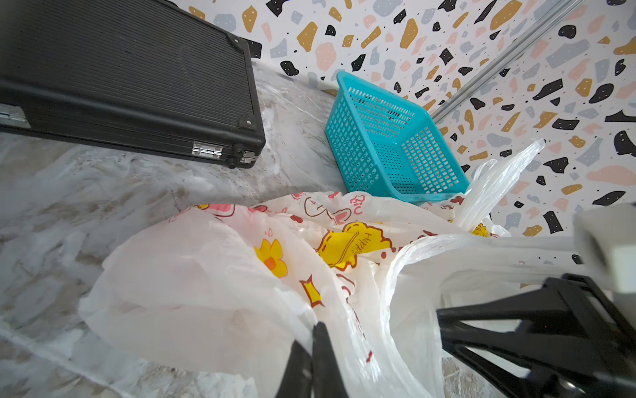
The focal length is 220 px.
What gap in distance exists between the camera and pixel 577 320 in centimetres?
14.0

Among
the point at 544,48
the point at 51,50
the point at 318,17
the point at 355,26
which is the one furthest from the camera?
the point at 544,48

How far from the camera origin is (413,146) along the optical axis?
61.3cm

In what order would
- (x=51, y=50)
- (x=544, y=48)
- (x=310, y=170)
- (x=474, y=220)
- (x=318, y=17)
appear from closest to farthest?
1. (x=51, y=50)
2. (x=474, y=220)
3. (x=310, y=170)
4. (x=318, y=17)
5. (x=544, y=48)

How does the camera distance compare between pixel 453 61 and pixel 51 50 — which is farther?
pixel 453 61

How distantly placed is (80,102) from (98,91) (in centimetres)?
1.7

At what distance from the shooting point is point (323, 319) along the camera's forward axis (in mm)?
125

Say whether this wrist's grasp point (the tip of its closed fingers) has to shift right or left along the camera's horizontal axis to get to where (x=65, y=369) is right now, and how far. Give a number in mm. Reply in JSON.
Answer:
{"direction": "left", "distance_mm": 184}

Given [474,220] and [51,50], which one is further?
[474,220]

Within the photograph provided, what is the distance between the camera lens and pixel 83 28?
0.710ft

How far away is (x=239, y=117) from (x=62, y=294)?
226 mm

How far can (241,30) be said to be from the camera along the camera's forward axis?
16.52 inches

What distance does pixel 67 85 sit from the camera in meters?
0.188

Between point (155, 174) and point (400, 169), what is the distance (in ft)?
1.760

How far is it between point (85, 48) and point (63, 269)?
0.190 meters

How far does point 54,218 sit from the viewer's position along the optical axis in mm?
194

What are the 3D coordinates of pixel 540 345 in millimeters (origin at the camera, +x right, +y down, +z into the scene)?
(142, 81, 140)

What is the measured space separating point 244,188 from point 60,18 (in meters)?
0.224

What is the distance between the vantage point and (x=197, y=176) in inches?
11.06

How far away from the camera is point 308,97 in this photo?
50.1cm

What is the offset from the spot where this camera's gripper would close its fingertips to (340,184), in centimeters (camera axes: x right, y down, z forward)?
(4.9, -9.0, 33.3)

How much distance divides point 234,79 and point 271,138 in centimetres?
10.1

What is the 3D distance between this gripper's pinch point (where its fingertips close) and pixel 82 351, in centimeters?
20.2

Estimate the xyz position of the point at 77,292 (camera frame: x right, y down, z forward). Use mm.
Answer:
(-195, 65, 183)

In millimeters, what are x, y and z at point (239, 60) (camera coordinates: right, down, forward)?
(-110, -200, 326)

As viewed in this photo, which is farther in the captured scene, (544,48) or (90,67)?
(544,48)

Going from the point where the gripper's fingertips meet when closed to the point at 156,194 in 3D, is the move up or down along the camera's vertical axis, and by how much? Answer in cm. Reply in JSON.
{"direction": "up", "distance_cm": 6.3}
